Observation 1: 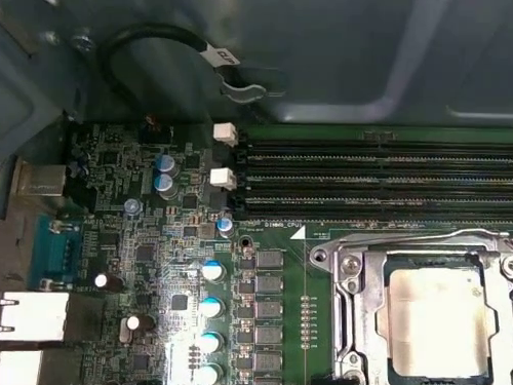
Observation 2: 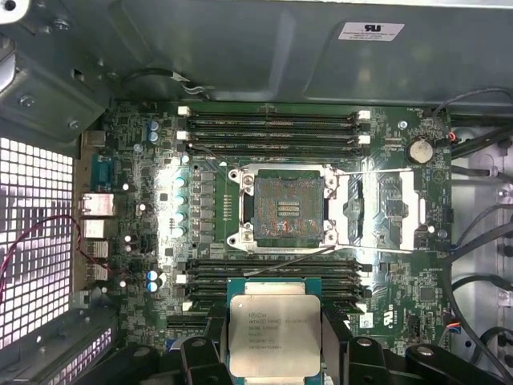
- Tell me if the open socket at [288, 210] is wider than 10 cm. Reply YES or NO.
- NO
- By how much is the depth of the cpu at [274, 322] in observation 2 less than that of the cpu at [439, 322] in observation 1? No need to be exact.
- 2 cm
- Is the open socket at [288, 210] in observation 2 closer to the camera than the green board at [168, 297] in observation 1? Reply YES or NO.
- NO
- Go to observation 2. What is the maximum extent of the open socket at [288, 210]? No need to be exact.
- around 14 cm
